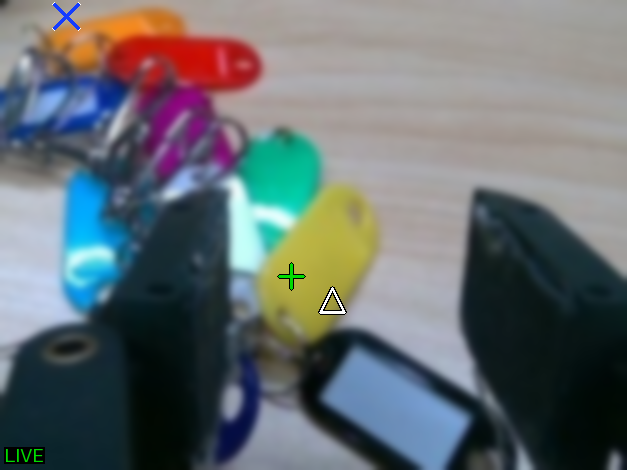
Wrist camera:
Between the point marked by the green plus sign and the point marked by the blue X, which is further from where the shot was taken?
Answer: The point marked by the blue X
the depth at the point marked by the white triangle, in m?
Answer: 0.147 m
